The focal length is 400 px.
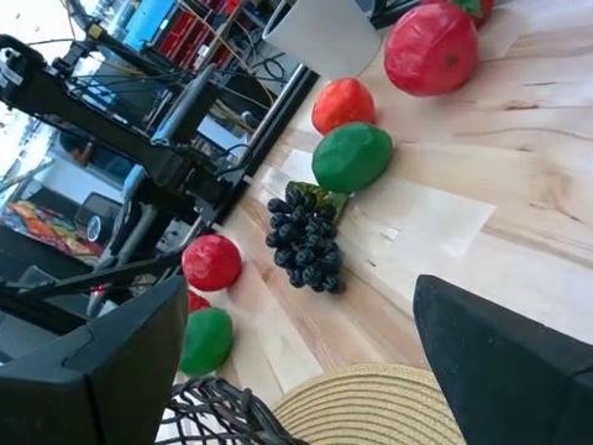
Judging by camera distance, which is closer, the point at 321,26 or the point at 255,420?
the point at 255,420

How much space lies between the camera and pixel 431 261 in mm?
304

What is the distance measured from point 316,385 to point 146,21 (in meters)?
6.050

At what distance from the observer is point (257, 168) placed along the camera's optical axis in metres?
0.762

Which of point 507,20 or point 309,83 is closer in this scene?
point 507,20

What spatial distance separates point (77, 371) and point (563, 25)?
405 mm

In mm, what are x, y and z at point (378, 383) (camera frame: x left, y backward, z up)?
(-55, -277, -110)

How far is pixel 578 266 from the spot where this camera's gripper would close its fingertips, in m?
0.186

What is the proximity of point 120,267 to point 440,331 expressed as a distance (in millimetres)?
740

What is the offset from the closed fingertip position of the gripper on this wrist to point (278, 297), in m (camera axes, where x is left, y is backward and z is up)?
(0.023, -0.338, -0.064)

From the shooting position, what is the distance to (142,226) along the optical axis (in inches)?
44.88

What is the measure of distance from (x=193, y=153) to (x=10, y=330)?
60.78 inches

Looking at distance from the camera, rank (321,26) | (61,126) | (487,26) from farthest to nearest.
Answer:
(61,126) → (321,26) → (487,26)

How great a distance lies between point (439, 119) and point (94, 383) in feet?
1.285

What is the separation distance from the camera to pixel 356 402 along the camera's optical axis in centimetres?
28.3

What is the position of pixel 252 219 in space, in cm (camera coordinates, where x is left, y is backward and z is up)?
(7.1, -64.0, 0.5)

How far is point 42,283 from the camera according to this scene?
0.688 metres

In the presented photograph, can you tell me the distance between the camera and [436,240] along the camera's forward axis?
312mm

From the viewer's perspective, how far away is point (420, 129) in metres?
0.407

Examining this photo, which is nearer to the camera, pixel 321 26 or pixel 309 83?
pixel 321 26

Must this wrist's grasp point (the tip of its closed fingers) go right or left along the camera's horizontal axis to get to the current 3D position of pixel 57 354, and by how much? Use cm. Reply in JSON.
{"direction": "left", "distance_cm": 4.1}

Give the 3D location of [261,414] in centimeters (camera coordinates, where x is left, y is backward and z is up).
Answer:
(1.7, -18.6, -9.0)

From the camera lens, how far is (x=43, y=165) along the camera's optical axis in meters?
4.425

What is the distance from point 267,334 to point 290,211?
13.1 cm

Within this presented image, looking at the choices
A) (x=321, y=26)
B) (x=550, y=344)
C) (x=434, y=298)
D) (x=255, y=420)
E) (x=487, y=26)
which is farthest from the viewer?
(x=321, y=26)

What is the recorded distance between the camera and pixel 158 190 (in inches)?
43.92

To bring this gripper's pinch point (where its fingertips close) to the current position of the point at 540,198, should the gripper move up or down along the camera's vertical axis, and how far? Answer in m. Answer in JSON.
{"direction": "up", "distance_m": 0.035}
